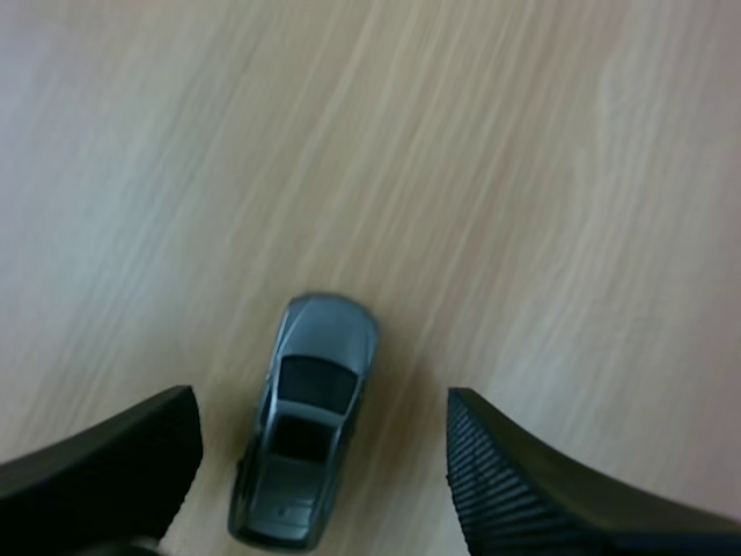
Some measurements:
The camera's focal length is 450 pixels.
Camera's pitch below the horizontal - 85°
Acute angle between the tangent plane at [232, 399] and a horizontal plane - 0°
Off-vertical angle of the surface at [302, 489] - 86°
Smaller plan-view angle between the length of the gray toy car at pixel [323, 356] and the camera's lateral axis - 75°
